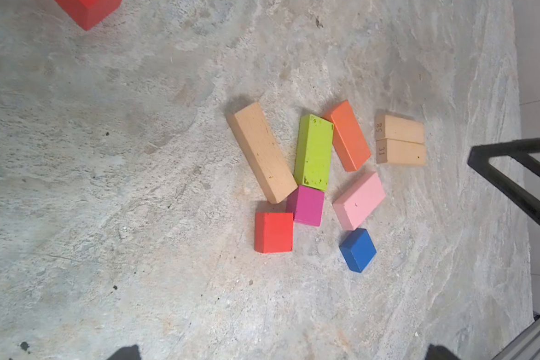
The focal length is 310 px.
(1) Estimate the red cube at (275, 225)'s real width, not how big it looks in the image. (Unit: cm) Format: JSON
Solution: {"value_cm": 3.1}
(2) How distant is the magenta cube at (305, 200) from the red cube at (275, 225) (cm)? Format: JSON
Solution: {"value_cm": 3.7}
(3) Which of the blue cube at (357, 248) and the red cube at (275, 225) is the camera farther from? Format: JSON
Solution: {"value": "blue cube"}
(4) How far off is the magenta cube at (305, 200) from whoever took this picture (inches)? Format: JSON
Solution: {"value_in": 10.6}
